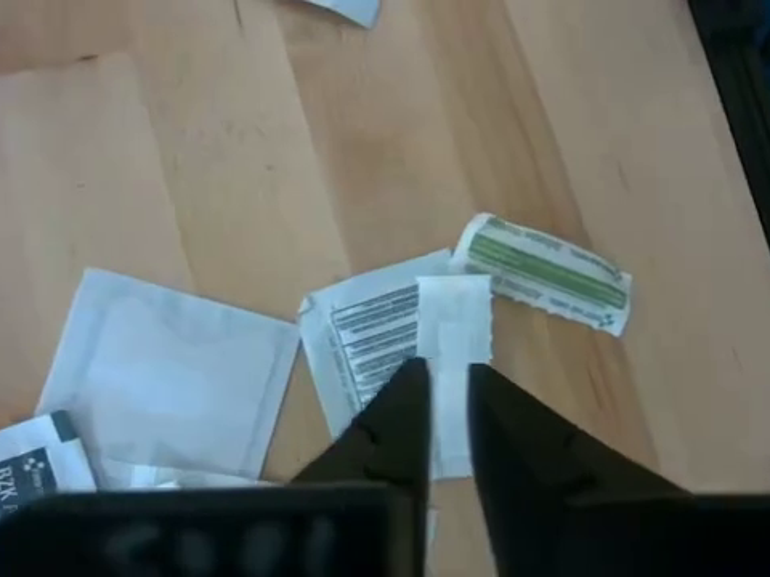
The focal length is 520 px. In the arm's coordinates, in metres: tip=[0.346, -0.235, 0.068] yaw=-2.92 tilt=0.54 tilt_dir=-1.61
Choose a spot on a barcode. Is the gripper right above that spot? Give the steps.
Barcode: pixel (395, 345)
Going straight down, the gripper lands at: (415, 384)
Error right in the image: about -0.007 m
Error up in the image: about 0.012 m
Image right, in the arm's axes = (cos(yaw), sin(yaw)) = (cos(-2.92), sin(-2.92)) = (-0.976, -0.220)
Image up, in the arm's axes = (-sin(yaw), cos(yaw)) = (0.220, -0.976)
Move = error right * image right + error up * image up = -0.007 * (-0.976, -0.220) + 0.012 * (0.220, -0.976) = (0.009, -0.010) m
Goal = tip + move = (0.346, -0.235) + (0.009, -0.010) = (0.355, -0.245) m
Distance to move = sqrt(0.009^2 + (-0.010)^2) = 0.013 m
Lined up (within 0.02 m)? 0.013 < 0.02, so yes
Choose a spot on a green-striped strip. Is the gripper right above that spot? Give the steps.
Green-striped strip: pixel (544, 274)
Going straight down, the gripper lands at: (415, 384)
Error right in the image: about 0.041 m
Error up in the image: about 0.035 m
Image right, in the arm's axes = (cos(yaw), sin(yaw)) = (cos(-2.92), sin(-2.92)) = (-0.976, -0.220)
Image up, in the arm's axes = (-sin(yaw), cos(yaw)) = (0.220, -0.976)
Move = error right * image right + error up * image up = 0.041 * (-0.976, -0.220) + 0.035 * (0.220, -0.976) = (-0.032, -0.043) m
Goal = tip + move = (0.346, -0.235) + (-0.032, -0.043) = (0.314, -0.278) m
Distance to move = sqrt((-0.032)^2 + (-0.043)^2) = 0.054 m
Lined up (within 0.02 m)? 0.054 >= 0.02, so no
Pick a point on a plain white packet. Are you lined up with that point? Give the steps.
Plain white packet: pixel (170, 377)
Going straight down, the gripper lands at: (415, 384)
Error right in the image: about -0.072 m
Error up in the image: about 0.002 m
Image right, in the arm's axes = (cos(yaw), sin(yaw)) = (cos(-2.92), sin(-2.92)) = (-0.976, -0.220)
Image up, in the arm's axes = (-sin(yaw), cos(yaw)) = (0.220, -0.976)
Move = error right * image right + error up * image up = -0.072 * (-0.976, -0.220) + 0.002 * (0.220, -0.976) = (0.071, 0.014) m
Goal = tip + move = (0.346, -0.235) + (0.071, 0.014) = (0.417, -0.221) m
Distance to move = sqrt(0.071^2 + 0.014^2) = 0.072 m
Lined up (within 0.02 m)? 0.072 >= 0.02, so no
